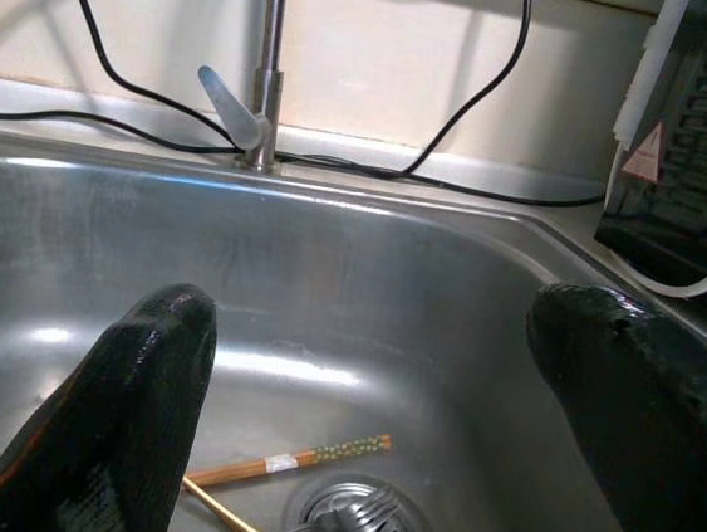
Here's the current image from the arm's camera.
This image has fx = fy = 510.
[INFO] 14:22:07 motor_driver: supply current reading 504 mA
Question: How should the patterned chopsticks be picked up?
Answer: Grip them together around the middle.

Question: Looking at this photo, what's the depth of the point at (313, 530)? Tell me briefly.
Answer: Maybe 33.3 cm.

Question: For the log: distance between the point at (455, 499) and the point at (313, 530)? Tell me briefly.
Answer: Looks like 10.7 cm.

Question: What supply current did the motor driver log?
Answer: 504 mA

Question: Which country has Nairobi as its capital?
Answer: Kenya

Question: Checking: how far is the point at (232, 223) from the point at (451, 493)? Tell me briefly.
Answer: roughly 26.1 cm

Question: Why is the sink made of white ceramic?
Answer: It isn't; it looks like grey metal.

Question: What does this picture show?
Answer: Two dark gripper fingers reach over a metal sink with chopsticks and metal cutlery near the bottom, and a tap and black cables behind.

